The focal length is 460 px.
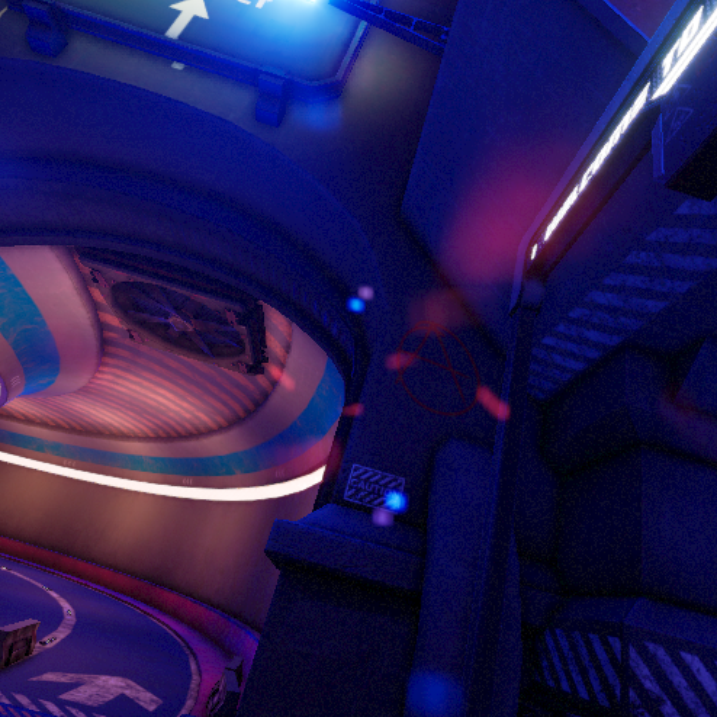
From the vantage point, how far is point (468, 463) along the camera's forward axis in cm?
726

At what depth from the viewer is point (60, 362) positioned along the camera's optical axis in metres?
23.3

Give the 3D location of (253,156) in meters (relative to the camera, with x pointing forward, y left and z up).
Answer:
(11.07, 2.39, 4.60)

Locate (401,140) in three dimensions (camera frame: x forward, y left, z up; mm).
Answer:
(11148, -1020, 5039)

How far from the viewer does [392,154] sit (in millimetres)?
10890

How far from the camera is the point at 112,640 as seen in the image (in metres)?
17.4

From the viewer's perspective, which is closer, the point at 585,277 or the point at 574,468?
the point at 585,277

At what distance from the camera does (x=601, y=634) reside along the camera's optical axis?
4.94 meters

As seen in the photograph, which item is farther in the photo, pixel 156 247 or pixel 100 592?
pixel 100 592

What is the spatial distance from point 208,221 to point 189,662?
1601 centimetres

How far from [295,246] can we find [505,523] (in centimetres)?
1025

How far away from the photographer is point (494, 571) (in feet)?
11.7

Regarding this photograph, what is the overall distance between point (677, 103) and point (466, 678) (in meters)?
4.04

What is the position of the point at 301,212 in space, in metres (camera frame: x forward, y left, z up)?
(11.44, 1.35, 3.45)

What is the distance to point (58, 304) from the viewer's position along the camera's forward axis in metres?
18.2

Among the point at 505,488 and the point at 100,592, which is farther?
the point at 100,592

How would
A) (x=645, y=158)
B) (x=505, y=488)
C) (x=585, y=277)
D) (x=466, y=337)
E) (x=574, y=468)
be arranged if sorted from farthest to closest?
1. (x=466, y=337)
2. (x=574, y=468)
3. (x=585, y=277)
4. (x=645, y=158)
5. (x=505, y=488)

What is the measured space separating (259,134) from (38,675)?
14.0 metres

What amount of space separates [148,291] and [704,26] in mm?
16247

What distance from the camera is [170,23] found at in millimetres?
10885

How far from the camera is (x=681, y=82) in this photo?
2800 millimetres

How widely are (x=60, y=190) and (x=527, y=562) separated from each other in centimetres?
1417

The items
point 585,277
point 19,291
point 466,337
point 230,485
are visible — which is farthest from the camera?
point 230,485
